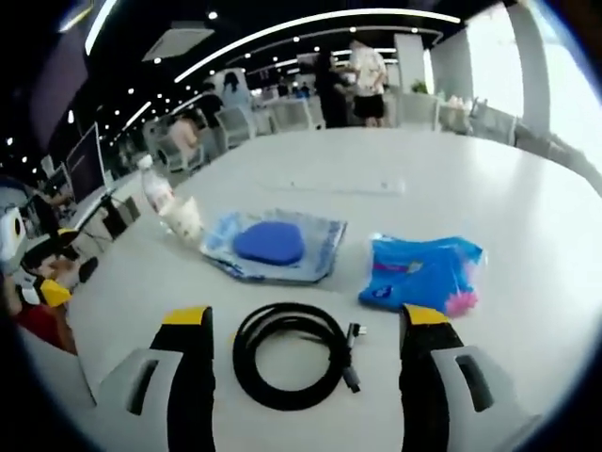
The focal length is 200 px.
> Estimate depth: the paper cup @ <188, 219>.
around 0.286 m
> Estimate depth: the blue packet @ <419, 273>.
around 0.168 m
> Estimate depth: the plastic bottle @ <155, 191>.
around 0.297 m
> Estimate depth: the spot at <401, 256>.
around 0.180 m
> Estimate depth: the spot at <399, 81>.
around 3.612 m
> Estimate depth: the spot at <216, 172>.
around 0.645 m
